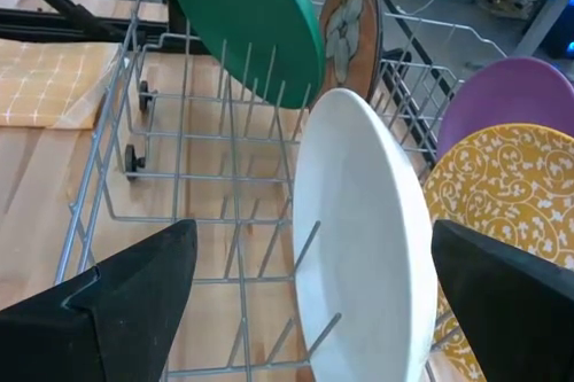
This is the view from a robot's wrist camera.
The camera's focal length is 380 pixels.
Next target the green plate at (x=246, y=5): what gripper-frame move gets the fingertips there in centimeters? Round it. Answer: Left: 6 cm, up: 9 cm and forward: 37 cm.
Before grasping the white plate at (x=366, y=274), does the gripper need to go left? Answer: No.
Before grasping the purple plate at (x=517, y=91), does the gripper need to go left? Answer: No.
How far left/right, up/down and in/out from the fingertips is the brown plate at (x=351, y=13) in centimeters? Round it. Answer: Right: 6 cm, up: 8 cm and forward: 39 cm.
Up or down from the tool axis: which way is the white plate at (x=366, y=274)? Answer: Down.
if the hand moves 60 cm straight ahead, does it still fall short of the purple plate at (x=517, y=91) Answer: No.
